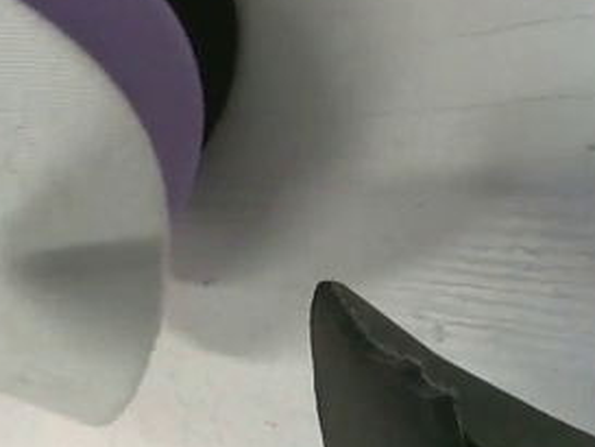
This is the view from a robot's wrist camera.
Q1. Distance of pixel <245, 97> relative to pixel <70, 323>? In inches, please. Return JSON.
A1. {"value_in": 3.2}

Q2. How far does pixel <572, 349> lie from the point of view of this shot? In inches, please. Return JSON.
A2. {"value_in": 6.8}

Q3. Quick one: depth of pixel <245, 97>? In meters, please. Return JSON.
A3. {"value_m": 0.221}

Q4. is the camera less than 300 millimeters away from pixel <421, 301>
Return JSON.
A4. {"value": true}

